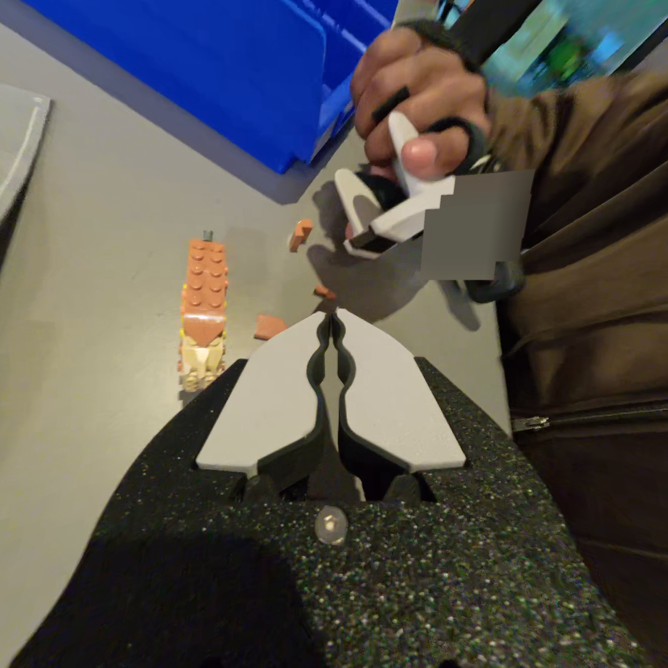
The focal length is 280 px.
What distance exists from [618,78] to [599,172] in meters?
0.096

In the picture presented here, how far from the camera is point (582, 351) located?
0.723 feet

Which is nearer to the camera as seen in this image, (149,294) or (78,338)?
(78,338)

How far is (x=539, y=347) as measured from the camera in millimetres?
248

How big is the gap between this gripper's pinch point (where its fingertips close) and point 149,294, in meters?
0.104

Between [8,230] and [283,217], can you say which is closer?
[8,230]

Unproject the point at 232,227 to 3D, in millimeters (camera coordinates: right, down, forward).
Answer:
(-72, -76, 200)

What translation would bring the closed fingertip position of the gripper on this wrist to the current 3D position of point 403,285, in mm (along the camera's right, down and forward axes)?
(63, -34, 107)

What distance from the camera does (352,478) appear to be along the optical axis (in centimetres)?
16.4

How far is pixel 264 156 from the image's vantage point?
23.2cm

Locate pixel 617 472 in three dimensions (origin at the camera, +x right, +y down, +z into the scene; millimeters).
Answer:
(183, 90, 181)

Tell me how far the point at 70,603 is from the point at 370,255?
0.523 feet

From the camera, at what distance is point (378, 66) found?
17.1cm

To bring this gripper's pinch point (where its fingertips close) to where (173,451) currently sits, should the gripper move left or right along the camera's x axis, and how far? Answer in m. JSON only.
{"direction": "left", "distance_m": 0.037}

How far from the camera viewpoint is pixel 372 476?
0.235ft

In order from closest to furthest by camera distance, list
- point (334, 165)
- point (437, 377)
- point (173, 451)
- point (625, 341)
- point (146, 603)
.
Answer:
1. point (146, 603)
2. point (173, 451)
3. point (437, 377)
4. point (625, 341)
5. point (334, 165)

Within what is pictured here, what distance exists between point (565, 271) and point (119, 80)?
39.5cm

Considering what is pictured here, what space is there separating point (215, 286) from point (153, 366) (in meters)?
0.058

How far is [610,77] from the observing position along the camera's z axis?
10.73 inches

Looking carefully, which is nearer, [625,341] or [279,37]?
[279,37]

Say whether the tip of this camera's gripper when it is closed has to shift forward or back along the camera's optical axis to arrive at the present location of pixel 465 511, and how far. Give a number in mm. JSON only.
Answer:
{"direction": "back", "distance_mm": 89}

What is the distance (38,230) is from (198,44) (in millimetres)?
152

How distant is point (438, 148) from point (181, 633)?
0.176 meters

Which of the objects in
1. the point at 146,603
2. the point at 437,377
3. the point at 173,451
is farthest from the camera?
the point at 437,377

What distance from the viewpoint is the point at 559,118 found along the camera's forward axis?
28.5cm

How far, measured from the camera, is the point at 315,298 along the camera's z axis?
0.674ft

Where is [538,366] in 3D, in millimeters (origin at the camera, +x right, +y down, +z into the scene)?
(178, 28, 245)
